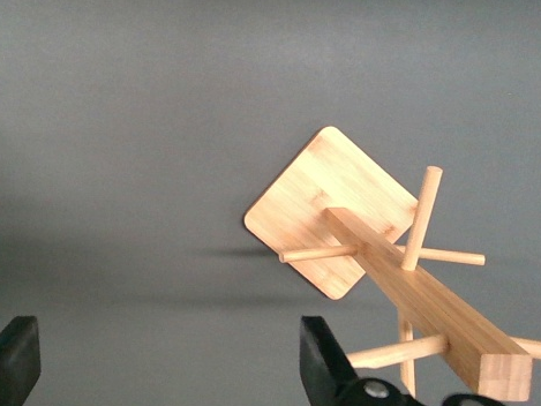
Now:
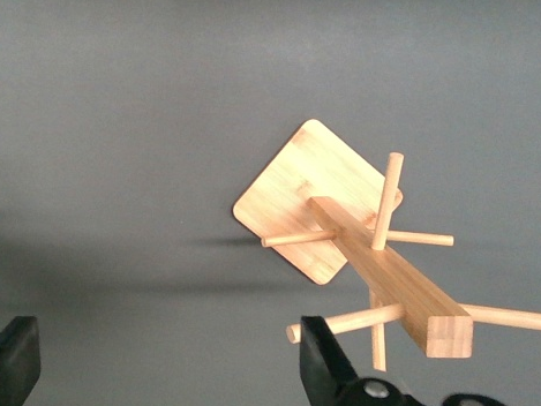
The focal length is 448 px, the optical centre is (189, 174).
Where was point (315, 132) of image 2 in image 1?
[332, 139]
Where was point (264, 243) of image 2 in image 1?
[282, 259]
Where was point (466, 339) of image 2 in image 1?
[524, 380]
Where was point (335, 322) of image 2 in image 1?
[372, 356]
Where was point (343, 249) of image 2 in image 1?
[366, 267]
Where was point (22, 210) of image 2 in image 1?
[22, 215]
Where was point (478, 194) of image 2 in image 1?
[501, 208]
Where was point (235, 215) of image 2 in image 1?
[247, 224]
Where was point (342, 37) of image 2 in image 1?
[362, 41]
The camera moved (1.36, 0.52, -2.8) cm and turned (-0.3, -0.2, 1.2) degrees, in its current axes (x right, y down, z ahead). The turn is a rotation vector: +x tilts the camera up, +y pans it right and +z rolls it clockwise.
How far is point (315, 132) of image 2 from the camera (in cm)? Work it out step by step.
In image 1: (332, 139)
Lens distortion: small
Without the rotation = (332, 139) rotated by (0.3, 0.2, -1.2) degrees = (333, 134)
Disparity in x = 333 − 315 = 18 px
Pixels from centre = 333 − 189 = 144 px
Depth = (focal length × move right − pixels from centre × move ahead) ÷ disparity = (448 × 1.36 − 144 × (-2.8)) ÷ 18 = (609.28 − (-403.2)) ÷ 18 = 1012.48 ÷ 18 = 56.2 cm
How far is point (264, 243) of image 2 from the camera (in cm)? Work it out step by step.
In image 1: (282, 259)
Lens distortion: small
Without the rotation = (282, 259) rotated by (0.3, 0.2, -1.2) degrees = (285, 255)
Disparity in x = 285 − 264 = 21 px
Pixels from centre = 285 − 189 = 96 px
Depth = (focal length × move right − pixels from centre × move ahead) ÷ disparity = (448 × 1.36 − 96 × (-2.8)) ÷ 21 = (609.28 − (-268.8)) ÷ 21 = 878.08 ÷ 21 = 41.8 cm
